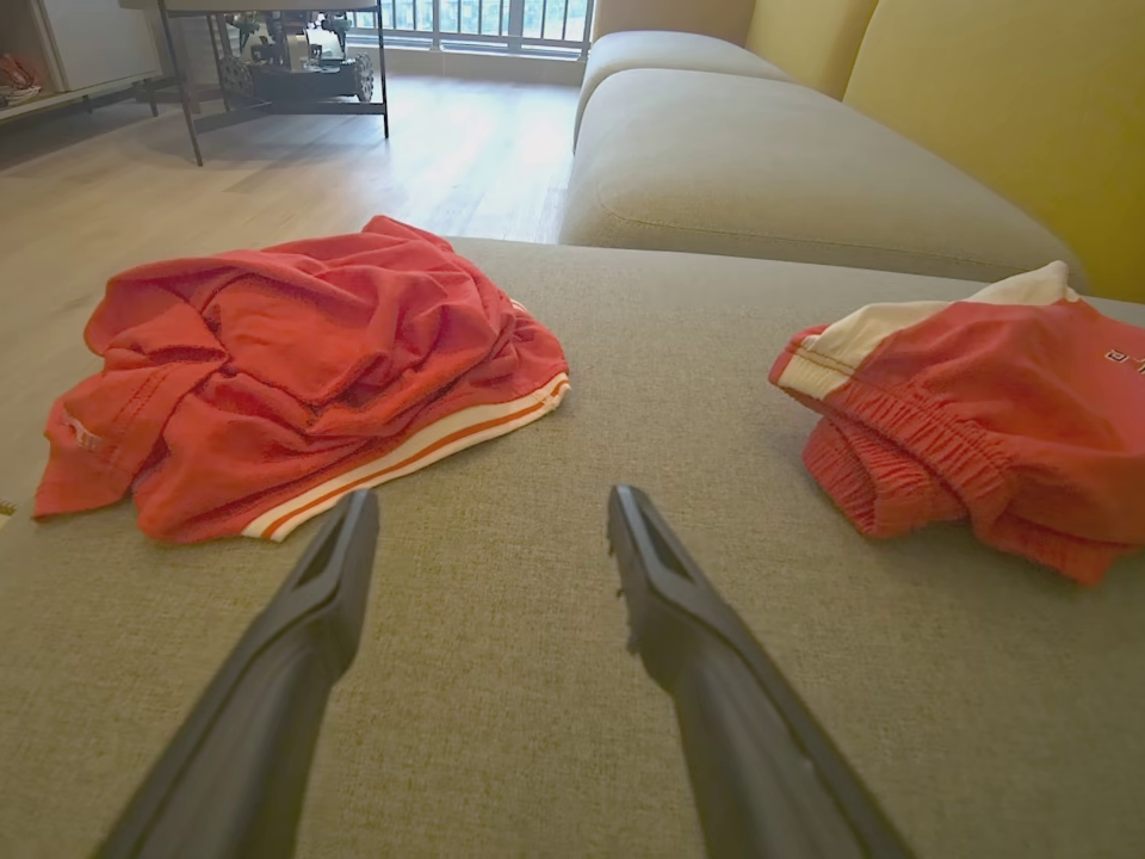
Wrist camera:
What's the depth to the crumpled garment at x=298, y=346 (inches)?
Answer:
9.9 inches
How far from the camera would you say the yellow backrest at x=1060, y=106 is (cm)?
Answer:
66.6 centimetres
